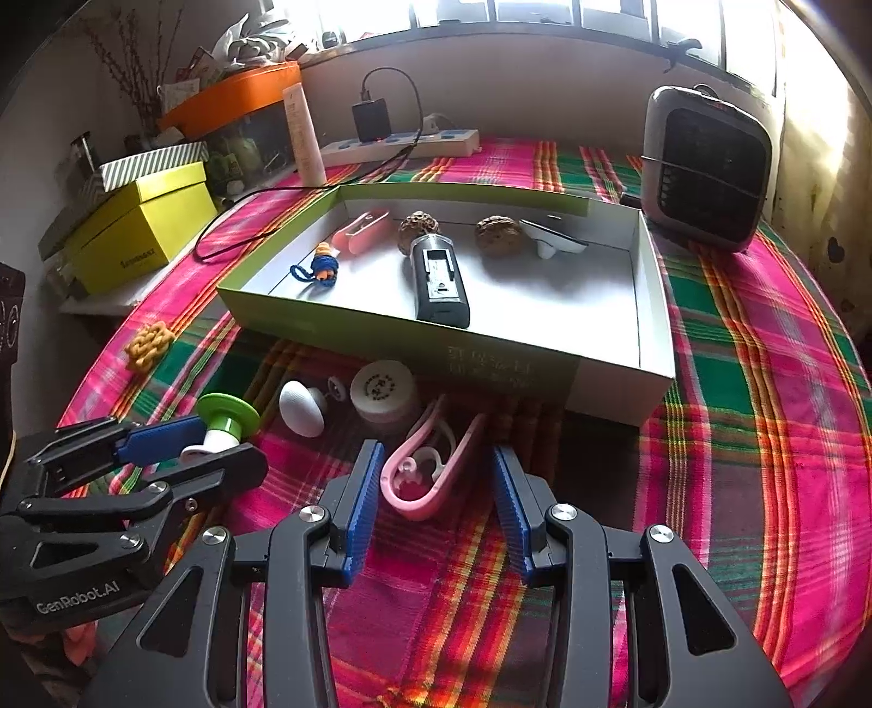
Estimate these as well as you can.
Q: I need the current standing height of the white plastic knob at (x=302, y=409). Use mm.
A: 24 millimetres
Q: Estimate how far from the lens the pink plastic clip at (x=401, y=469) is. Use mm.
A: 112 millimetres
